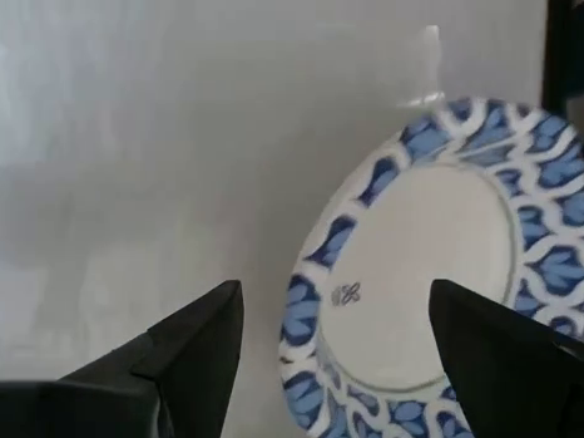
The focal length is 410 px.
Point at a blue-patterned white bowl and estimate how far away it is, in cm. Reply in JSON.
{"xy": [464, 207], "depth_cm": 21.1}
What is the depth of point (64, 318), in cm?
14.7
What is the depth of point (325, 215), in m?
0.14
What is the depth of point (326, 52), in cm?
17.9
